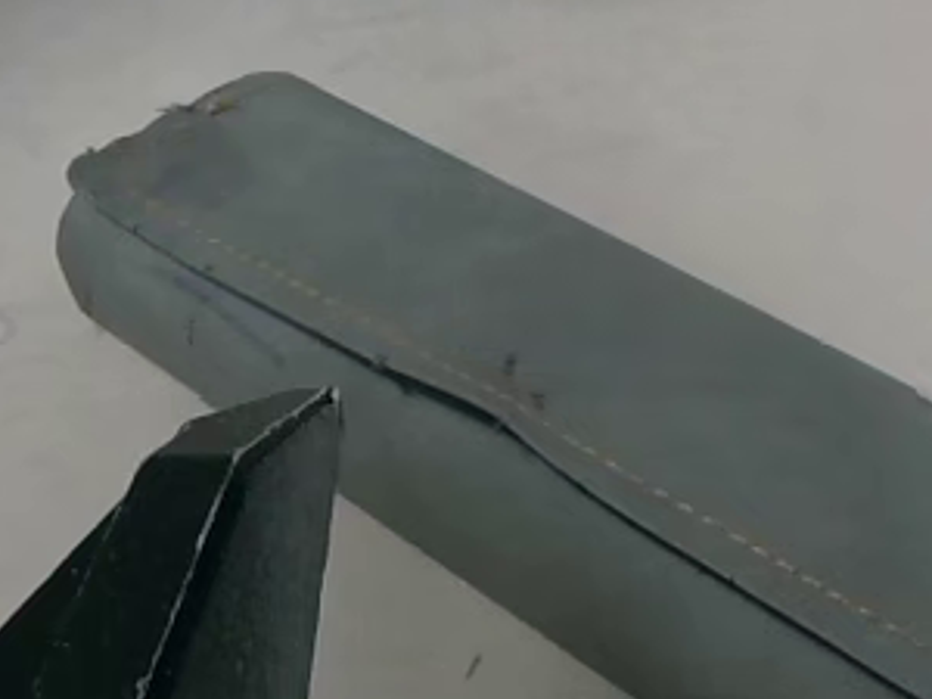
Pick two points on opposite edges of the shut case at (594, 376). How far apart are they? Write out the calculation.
Actual span ≈ 5.5 cm
Endpoints: (457, 574), (670, 267)
Apparent span = √((670 − 457)² + (574 − 267)²) = 374 px
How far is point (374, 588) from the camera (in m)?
0.175
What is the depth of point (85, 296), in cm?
19.3
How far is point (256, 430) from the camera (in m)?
0.086
